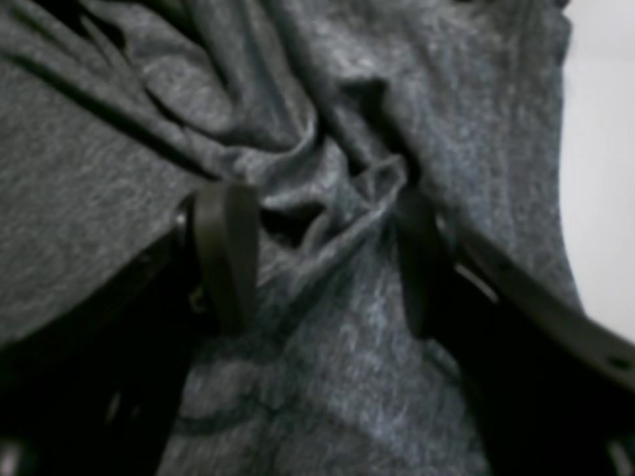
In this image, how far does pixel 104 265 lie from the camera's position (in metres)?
0.13

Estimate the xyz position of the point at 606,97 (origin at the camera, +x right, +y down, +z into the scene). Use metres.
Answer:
(0.128, -0.062, 0.155)

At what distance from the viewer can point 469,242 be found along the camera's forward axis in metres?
0.08

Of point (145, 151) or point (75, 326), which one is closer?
point (75, 326)

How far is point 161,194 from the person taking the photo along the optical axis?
0.463 ft

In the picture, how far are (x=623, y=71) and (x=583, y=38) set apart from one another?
23 mm

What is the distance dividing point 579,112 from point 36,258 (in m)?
0.23

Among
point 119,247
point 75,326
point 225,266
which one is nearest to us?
point 75,326

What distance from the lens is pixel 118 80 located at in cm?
15.2

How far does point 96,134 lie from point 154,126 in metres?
0.03

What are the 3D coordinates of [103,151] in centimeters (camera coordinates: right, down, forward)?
(-8.6, -3.5, 14.7)

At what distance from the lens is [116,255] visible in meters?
0.14

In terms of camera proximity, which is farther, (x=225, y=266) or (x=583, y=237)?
(x=583, y=237)

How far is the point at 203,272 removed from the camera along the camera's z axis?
0.08 m

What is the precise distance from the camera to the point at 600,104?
154 millimetres

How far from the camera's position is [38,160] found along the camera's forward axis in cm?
14.5

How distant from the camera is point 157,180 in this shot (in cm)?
14.3

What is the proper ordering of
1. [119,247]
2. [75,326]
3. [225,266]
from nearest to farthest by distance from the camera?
[75,326]
[225,266]
[119,247]

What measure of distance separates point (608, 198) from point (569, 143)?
0.090ft

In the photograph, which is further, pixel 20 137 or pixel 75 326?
pixel 20 137

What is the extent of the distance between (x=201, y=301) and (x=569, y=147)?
0.15 m

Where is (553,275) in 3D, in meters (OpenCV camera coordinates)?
(0.085, 0.014, 0.129)
